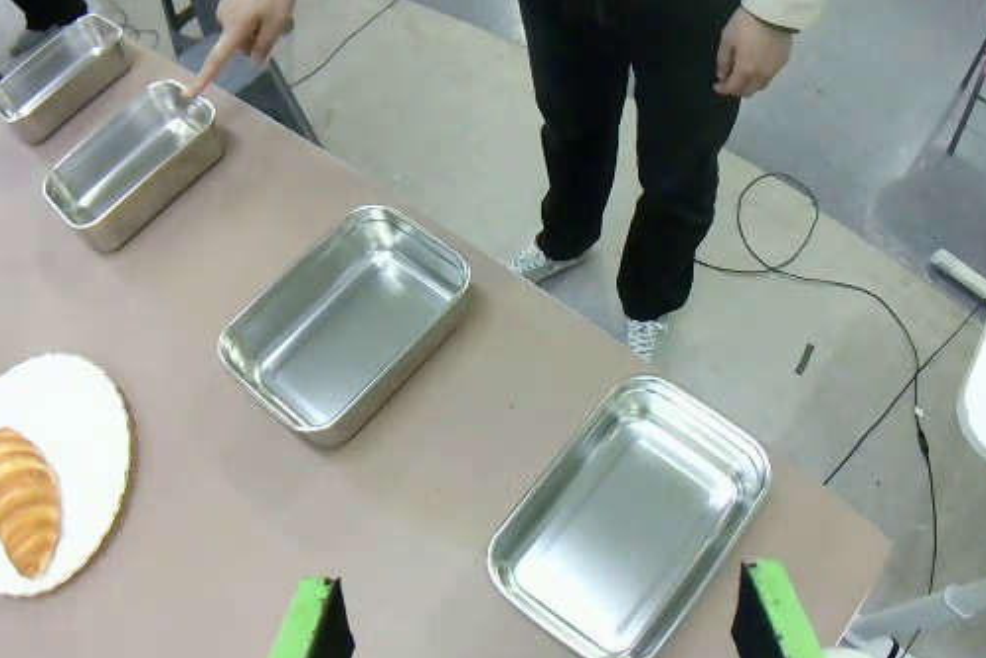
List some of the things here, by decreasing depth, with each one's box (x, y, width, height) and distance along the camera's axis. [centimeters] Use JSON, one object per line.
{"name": "dark gray plastic stool", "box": [178, 34, 144, 112], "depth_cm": 142.1}
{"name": "rectangular metal container", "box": [43, 81, 180, 170], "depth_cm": 67.7}
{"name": "shallow metal tray", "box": [219, 206, 251, 241], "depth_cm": 58.3}

